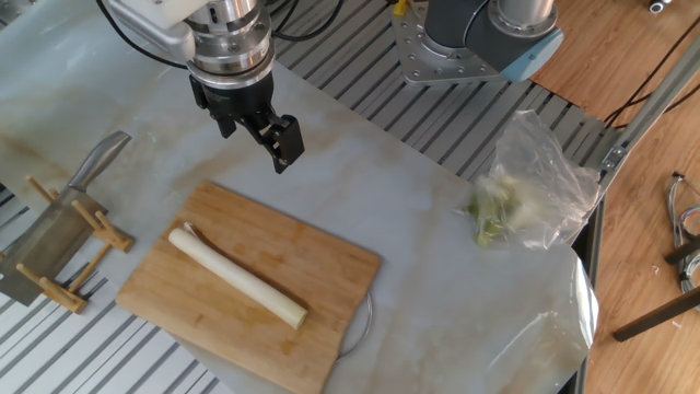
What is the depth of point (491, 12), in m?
0.849
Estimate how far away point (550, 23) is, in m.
0.825
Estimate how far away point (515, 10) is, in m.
0.799
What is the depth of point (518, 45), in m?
0.847
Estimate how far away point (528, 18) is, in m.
0.802
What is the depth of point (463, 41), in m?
0.941
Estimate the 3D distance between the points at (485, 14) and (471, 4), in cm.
3.2
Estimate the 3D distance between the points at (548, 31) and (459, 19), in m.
0.161
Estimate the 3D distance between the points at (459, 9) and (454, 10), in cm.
1.1
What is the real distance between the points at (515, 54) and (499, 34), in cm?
4.5
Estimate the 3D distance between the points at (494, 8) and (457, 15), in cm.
8.6
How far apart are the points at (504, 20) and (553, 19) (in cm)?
8.0
